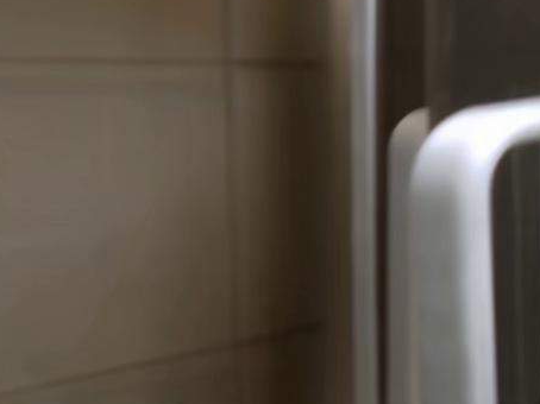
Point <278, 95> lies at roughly 34.0cm from the camera.
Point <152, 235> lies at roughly 31.9cm from the camera.
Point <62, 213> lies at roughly 29.6cm from the camera.
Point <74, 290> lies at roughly 30.4cm from the camera.
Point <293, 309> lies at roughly 36.5cm from the camera.
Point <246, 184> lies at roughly 33.9cm from the camera.
